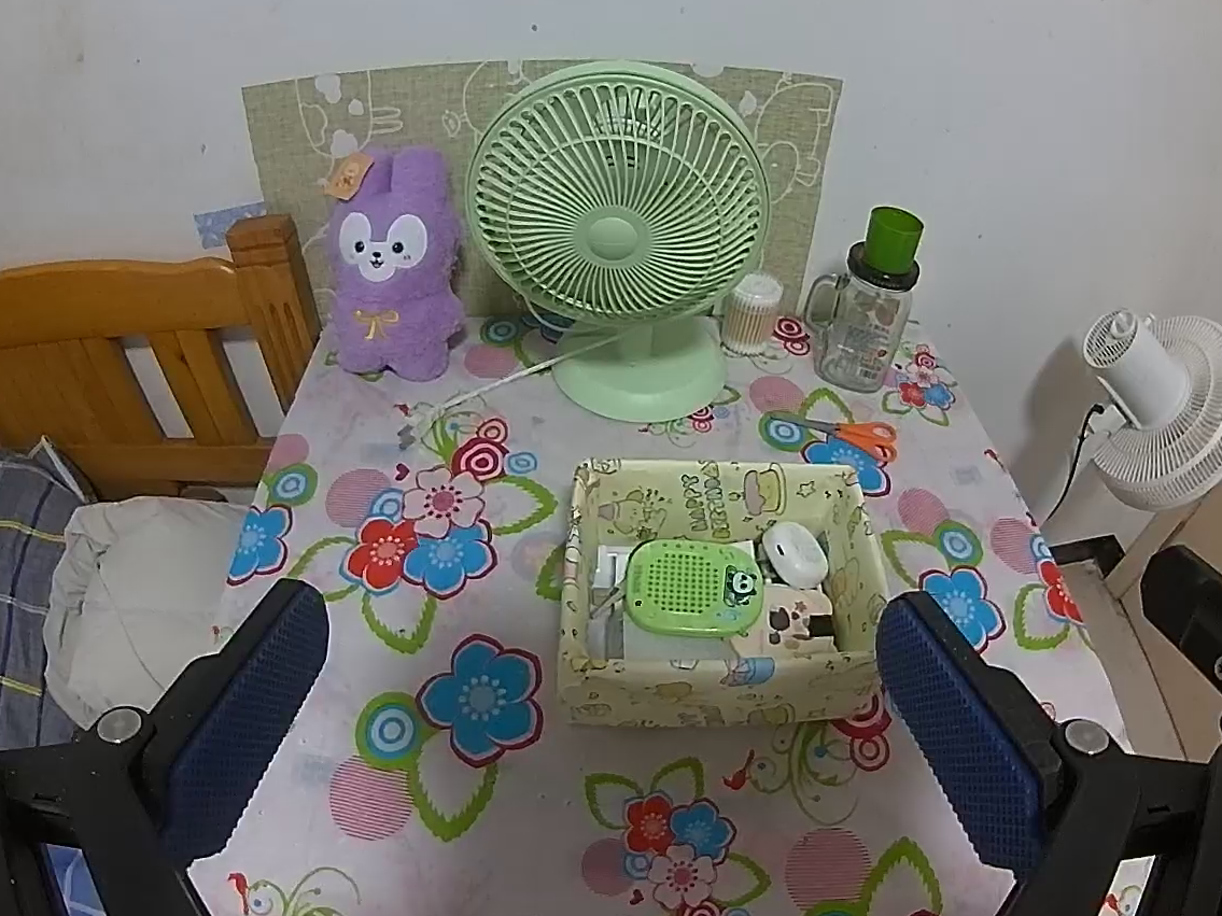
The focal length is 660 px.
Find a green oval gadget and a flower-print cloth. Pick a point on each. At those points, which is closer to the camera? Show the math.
Green oval gadget: at (683, 588), depth ≈ 42.2 cm
Flower-print cloth: at (443, 860), depth ≈ 32.4 cm
Depths: 32.4 < 42.2
Answer: flower-print cloth
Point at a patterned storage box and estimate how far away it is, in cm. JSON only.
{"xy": [622, 501], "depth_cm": 46.2}
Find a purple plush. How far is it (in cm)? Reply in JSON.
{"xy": [395, 234], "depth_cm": 58.7}
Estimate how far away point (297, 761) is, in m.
0.36
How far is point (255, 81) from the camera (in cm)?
53.8
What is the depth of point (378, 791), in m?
0.35
